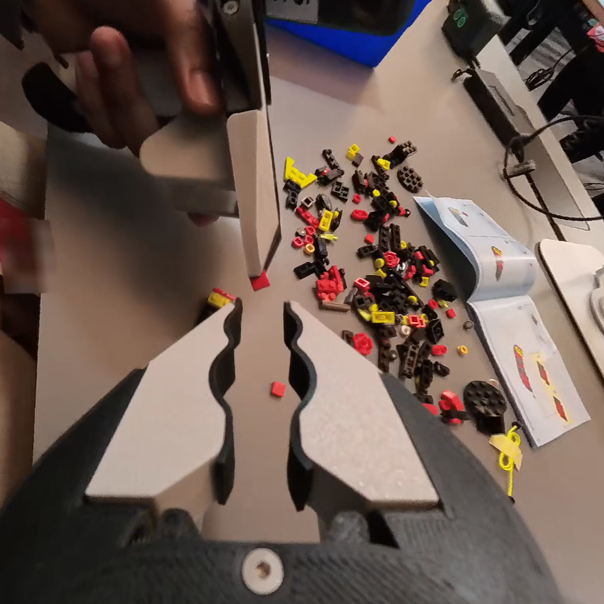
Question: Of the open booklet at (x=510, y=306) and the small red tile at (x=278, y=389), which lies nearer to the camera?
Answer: the small red tile

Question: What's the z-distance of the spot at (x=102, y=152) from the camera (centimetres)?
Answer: 22.1cm

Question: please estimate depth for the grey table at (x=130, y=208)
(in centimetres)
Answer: 21.3cm

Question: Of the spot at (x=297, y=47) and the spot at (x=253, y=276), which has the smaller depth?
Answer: the spot at (x=253, y=276)

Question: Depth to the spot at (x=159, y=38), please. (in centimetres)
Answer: 16.1cm

